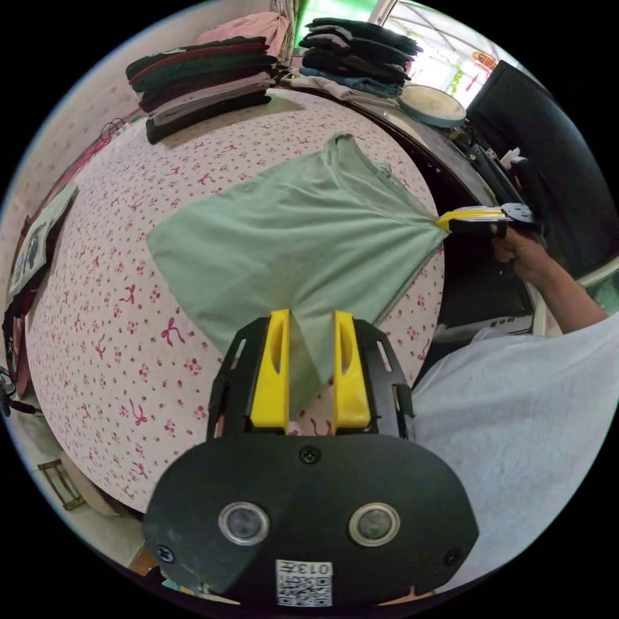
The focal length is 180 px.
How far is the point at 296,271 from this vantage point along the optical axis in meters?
0.20

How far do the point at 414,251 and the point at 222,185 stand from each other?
0.32 meters

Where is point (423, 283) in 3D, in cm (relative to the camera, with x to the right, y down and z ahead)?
(17.2, -4.9, 24.8)

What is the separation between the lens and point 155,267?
7.42 inches

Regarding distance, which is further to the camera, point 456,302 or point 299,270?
point 456,302

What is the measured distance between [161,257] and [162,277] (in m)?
0.03

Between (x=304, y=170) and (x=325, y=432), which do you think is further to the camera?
(x=304, y=170)

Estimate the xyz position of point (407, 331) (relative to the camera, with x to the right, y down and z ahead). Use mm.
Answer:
(128, 23, 227)

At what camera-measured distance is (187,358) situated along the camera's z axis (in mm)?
177

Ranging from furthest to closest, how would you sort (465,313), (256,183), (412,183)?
(465,313) → (412,183) → (256,183)

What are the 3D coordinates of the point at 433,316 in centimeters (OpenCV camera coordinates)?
(18.3, 0.3, 24.0)

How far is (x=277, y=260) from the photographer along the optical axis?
19.1cm

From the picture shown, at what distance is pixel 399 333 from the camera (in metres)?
0.22

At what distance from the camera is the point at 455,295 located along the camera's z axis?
70.0cm

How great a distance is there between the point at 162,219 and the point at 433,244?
0.44 metres

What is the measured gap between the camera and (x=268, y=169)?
9.11 inches

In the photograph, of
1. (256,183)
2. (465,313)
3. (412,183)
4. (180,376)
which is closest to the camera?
(180,376)

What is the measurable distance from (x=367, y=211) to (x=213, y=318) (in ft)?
0.83

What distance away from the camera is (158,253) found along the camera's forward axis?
16.9cm

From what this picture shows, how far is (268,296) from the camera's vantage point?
18.6 centimetres

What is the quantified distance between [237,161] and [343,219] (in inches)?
9.26

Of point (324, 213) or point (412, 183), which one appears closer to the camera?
point (324, 213)

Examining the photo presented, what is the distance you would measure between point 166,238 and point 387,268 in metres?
0.29
